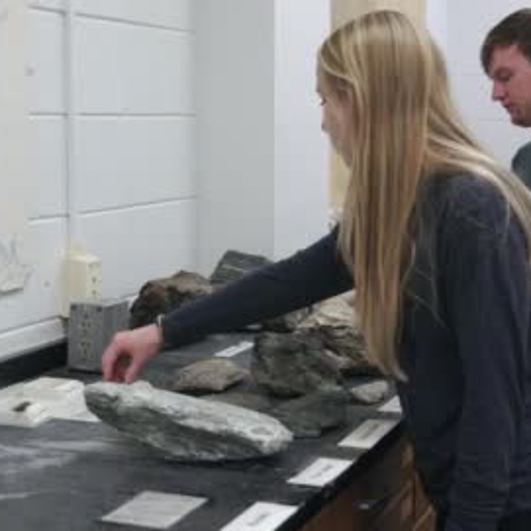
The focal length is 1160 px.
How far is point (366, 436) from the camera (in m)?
1.987
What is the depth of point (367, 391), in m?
2.242
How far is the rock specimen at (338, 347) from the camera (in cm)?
247.9
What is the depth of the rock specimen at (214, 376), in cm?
230.3
